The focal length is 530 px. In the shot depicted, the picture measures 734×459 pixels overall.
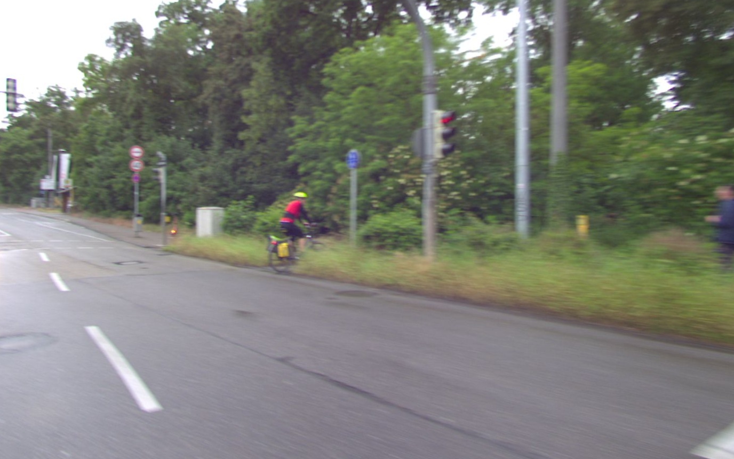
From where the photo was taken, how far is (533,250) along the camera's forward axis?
8.61m

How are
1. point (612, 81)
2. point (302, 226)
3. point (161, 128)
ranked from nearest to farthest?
point (302, 226)
point (612, 81)
point (161, 128)

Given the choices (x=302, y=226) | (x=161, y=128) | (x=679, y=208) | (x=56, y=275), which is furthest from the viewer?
(x=161, y=128)

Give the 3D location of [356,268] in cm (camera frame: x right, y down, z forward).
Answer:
(-23, 75, 1066)

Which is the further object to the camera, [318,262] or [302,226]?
[302,226]

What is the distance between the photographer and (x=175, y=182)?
3088 centimetres

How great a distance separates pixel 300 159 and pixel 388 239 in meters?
10.5

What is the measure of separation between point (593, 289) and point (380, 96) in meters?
14.4

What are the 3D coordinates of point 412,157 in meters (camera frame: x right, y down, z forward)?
(1.46, -2.34, 17.77)

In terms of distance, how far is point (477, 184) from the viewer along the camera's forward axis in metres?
17.3

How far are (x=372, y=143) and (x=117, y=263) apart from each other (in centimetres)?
991

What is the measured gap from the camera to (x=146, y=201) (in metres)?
35.9

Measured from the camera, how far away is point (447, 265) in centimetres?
907

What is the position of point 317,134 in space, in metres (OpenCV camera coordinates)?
(-2.35, -4.33, 24.72)

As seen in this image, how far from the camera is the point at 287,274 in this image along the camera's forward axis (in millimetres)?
11404

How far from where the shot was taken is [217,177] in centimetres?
2908

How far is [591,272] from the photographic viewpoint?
7.40 metres

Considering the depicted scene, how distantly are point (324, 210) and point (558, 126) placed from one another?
850 centimetres

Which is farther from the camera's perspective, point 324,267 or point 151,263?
point 151,263

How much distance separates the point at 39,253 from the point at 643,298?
50.1ft

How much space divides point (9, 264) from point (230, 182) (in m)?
17.7

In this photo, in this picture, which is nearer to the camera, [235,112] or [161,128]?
[235,112]

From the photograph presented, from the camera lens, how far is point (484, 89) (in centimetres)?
1885
